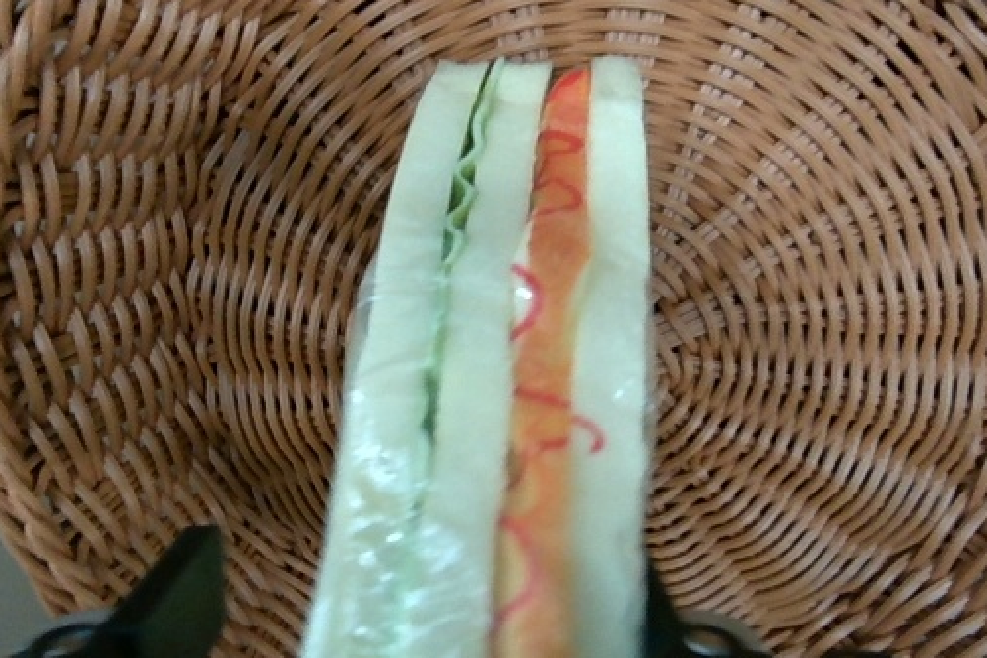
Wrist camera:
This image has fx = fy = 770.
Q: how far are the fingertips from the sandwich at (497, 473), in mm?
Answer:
The gap is 59 mm.
